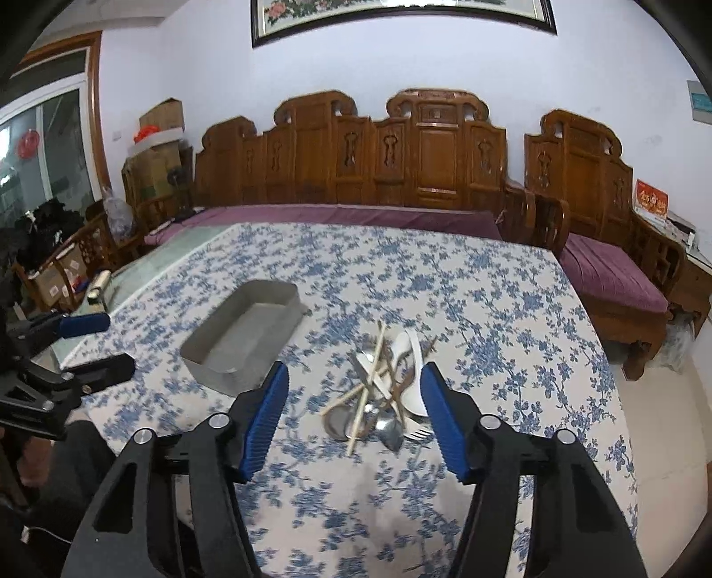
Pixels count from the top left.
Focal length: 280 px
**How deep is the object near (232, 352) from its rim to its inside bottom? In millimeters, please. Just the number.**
50

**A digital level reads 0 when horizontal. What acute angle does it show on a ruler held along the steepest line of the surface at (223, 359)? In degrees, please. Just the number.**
1

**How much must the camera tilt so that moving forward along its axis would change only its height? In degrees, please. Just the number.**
57

